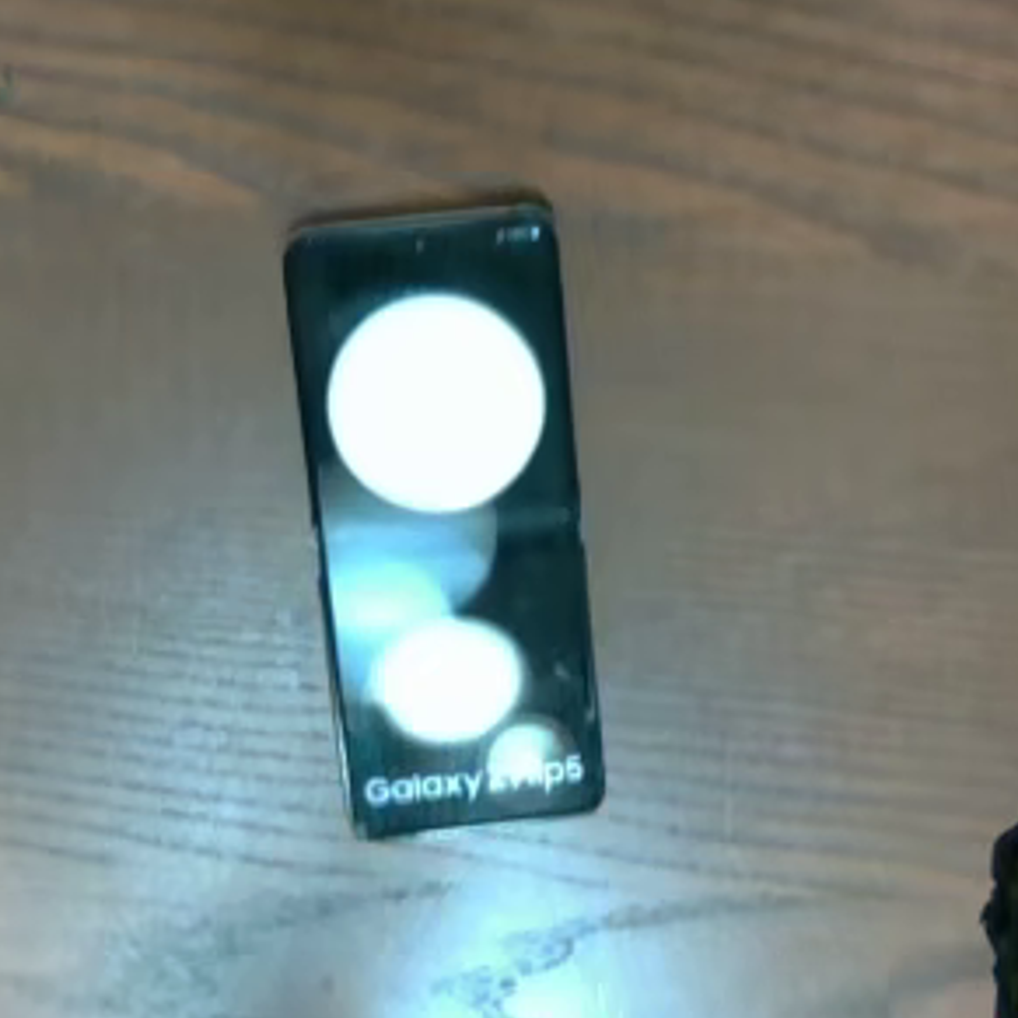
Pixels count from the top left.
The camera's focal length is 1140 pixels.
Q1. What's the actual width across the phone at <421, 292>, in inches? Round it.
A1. I'd estimate 3 in.

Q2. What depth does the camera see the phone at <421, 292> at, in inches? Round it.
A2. I'd estimate 11 in.

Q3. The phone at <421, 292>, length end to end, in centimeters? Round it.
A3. Approximately 16 cm.

